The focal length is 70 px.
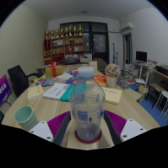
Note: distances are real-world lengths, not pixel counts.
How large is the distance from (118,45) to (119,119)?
4039 mm

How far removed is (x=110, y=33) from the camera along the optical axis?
284.4cm

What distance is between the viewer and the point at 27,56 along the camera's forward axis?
5.345 feet

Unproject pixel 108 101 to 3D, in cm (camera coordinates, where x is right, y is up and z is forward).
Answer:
(12.6, -9.3, 36.2)

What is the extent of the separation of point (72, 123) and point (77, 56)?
3172mm

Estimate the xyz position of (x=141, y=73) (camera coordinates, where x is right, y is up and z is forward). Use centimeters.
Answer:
(182.5, 34.8, 180.0)

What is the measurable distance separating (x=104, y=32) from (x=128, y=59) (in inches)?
71.85

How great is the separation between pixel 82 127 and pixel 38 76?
171.8 centimetres

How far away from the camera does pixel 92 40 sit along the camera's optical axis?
9.855 ft

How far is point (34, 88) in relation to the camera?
50.7 cm

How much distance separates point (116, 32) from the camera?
2789 mm

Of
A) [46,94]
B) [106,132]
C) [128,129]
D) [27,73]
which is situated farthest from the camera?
[27,73]

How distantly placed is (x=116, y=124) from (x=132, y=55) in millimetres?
3530

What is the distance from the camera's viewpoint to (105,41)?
10.036 feet

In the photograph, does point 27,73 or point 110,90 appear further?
point 27,73

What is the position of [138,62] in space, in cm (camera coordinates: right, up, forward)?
(195.8, 76.9, 206.5)

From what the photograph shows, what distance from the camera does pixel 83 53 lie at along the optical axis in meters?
3.055

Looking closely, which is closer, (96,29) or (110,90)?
(110,90)

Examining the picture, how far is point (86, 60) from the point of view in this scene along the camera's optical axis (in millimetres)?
2950

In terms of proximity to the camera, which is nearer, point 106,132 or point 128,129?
point 128,129

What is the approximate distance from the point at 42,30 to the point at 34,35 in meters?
0.750

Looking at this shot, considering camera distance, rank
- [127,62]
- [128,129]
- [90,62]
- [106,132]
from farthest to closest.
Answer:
[127,62] > [90,62] > [106,132] > [128,129]

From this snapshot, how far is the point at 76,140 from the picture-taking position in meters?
0.183
